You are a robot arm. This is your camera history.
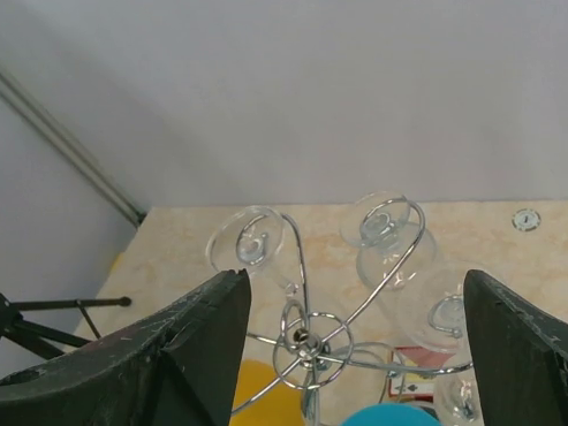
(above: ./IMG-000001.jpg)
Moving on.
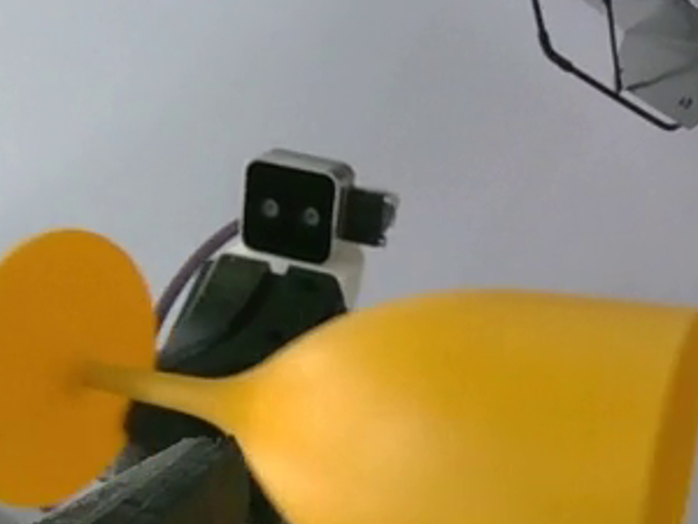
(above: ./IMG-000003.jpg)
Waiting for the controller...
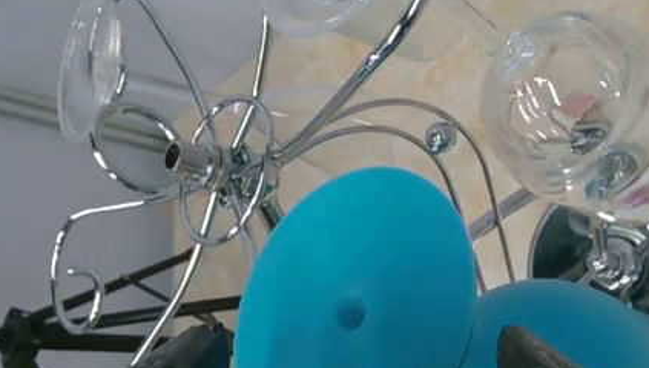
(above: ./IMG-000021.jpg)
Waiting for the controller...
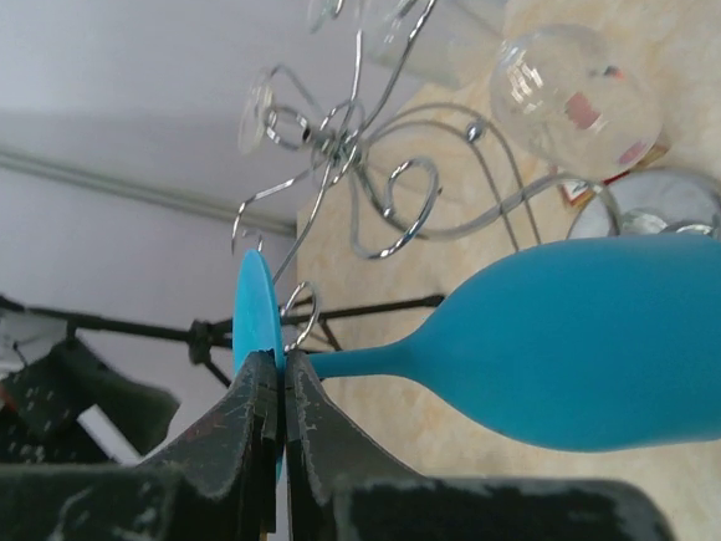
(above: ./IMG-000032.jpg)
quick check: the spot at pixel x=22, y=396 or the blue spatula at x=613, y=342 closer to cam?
the blue spatula at x=613, y=342

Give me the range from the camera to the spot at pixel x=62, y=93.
~79.7cm

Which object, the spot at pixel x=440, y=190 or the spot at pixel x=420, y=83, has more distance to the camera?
the spot at pixel x=420, y=83

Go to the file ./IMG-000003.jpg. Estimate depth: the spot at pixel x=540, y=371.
~20.4cm

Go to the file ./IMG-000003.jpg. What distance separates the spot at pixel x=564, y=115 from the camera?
~81.7cm

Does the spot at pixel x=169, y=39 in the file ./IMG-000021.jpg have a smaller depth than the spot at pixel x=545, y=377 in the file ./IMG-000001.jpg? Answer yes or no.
no

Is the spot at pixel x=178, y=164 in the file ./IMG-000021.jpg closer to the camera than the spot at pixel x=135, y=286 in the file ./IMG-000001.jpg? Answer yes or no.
yes

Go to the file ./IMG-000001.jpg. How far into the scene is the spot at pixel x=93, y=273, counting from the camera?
~107.5cm

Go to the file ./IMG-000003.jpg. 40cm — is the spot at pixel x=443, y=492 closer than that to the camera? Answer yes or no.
yes

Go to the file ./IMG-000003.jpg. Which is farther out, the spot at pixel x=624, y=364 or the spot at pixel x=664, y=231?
the spot at pixel x=664, y=231

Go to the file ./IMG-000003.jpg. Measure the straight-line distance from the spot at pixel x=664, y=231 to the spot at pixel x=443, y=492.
~66.9cm

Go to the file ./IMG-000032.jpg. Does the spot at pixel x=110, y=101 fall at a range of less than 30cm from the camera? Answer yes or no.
no

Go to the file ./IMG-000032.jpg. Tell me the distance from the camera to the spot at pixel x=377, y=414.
~78.0cm

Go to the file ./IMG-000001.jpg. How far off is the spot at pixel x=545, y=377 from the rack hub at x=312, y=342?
~26.3cm

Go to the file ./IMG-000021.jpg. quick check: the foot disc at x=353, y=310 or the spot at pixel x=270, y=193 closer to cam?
the foot disc at x=353, y=310

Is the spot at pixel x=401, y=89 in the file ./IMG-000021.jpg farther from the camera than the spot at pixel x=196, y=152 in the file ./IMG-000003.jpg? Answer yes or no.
no

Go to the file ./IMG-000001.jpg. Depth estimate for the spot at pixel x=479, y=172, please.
~71.3cm

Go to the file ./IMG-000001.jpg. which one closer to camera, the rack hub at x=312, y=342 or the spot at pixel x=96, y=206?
the rack hub at x=312, y=342

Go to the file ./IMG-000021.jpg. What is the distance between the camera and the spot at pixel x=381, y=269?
~15.8cm

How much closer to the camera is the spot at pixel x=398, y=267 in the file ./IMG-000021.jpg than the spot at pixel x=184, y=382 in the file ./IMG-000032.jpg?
78.4cm

